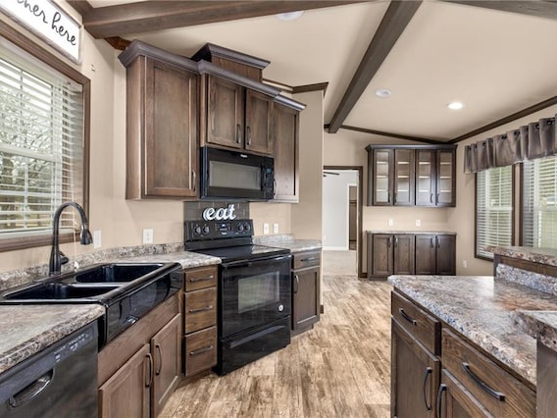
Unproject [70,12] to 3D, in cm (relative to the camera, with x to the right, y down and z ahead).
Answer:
(-129, -122, 190)

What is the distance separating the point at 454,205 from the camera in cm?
527

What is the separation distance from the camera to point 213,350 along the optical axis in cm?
225

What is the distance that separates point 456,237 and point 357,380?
13.2ft

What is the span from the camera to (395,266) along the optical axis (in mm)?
5230

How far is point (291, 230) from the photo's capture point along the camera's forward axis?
3.68 m

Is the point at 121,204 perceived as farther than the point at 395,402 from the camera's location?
Yes

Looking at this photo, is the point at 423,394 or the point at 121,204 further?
the point at 121,204

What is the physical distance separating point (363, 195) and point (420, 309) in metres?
4.43

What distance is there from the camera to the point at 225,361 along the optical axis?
7.53ft

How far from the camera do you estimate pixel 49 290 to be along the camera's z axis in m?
1.54

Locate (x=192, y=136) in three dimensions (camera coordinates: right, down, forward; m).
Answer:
(-0.67, -0.57, 2.39)

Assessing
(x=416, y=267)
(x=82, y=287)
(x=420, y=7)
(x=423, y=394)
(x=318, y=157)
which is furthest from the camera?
(x=416, y=267)

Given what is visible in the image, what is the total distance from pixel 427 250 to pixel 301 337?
3302 millimetres

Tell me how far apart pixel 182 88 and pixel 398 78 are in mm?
2316

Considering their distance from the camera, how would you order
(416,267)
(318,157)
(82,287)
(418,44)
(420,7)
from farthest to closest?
(416,267), (318,157), (418,44), (420,7), (82,287)

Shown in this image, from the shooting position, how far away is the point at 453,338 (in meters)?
1.06

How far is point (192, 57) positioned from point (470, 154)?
4.48m

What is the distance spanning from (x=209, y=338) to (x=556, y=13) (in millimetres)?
3244

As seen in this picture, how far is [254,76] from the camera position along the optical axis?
2.90 meters

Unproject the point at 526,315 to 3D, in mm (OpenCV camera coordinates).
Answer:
(517, 222, 604)

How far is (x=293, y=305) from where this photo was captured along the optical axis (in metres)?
2.89

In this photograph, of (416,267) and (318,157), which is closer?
(318,157)
